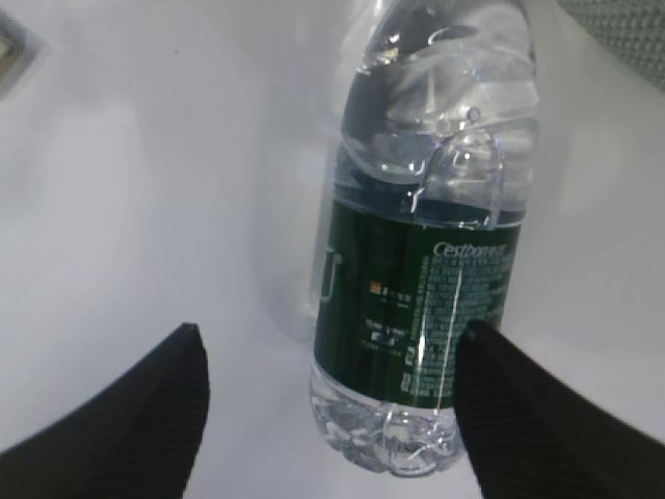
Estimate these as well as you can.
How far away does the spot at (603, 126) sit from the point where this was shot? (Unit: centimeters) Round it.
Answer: 19 cm.
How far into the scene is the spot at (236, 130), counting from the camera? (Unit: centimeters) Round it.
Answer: 18 cm.
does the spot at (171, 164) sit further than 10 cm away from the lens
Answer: Yes.
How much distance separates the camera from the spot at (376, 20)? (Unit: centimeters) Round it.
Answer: 17 cm.
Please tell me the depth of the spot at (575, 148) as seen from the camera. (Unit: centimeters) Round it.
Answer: 19 cm.
